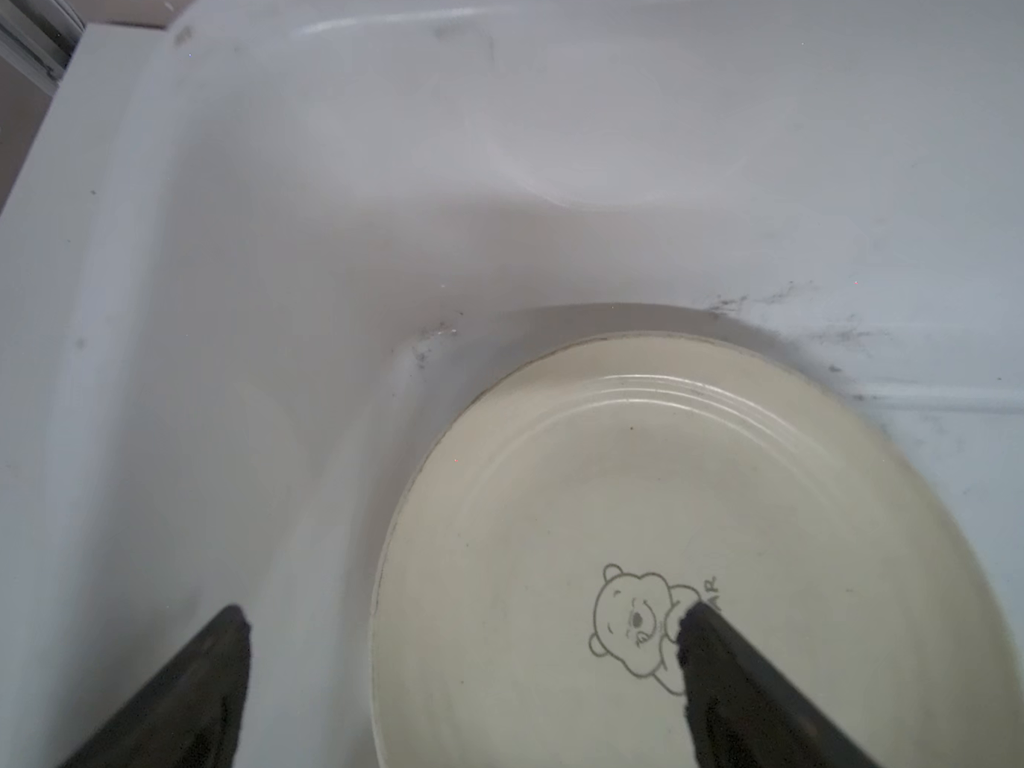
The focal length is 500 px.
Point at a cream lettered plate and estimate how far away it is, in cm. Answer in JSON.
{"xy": [655, 475], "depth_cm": 19.8}
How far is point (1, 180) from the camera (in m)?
0.350
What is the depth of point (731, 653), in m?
0.078
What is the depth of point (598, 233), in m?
0.171
